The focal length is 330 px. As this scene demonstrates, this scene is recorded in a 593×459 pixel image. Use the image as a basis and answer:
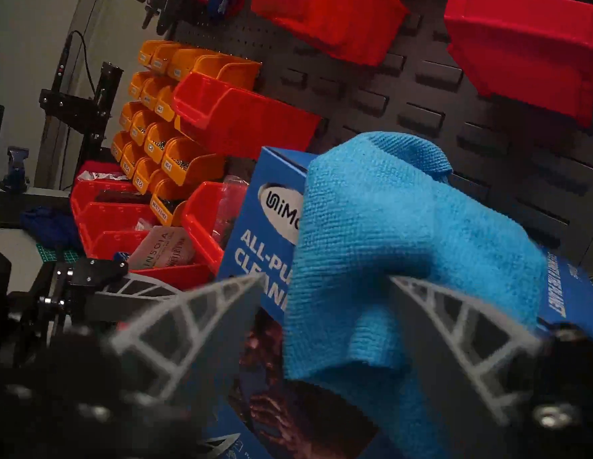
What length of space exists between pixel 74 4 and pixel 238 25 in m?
1.910

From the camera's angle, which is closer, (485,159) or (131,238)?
(485,159)

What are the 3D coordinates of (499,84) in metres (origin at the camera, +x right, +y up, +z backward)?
(0.160, 0.113, -0.224)

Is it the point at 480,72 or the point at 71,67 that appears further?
the point at 71,67

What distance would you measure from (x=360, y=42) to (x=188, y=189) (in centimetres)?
40.8

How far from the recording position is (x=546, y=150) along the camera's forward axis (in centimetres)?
24.6

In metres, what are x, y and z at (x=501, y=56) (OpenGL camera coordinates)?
(0.133, 0.111, -0.180)

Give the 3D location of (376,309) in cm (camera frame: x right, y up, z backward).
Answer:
(2.7, -2.8, -11.2)

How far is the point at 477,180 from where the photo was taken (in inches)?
11.32

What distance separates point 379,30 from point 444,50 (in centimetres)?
7.4

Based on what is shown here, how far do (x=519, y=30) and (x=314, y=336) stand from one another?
0.193 metres

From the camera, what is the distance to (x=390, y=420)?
0.370ft

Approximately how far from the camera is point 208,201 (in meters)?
0.341

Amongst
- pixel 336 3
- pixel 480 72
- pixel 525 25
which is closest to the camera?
pixel 525 25

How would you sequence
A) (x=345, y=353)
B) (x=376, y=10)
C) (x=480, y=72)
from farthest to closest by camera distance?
1. (x=376, y=10)
2. (x=480, y=72)
3. (x=345, y=353)

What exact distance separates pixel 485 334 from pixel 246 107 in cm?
31.6

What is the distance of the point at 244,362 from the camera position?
17.4 centimetres

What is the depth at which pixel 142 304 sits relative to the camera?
0.682ft

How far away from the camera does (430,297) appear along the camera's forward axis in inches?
3.48

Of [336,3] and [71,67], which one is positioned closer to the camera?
[336,3]

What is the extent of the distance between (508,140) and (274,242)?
249mm

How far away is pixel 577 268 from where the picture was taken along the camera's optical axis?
0.210 m

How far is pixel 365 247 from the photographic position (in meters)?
0.108
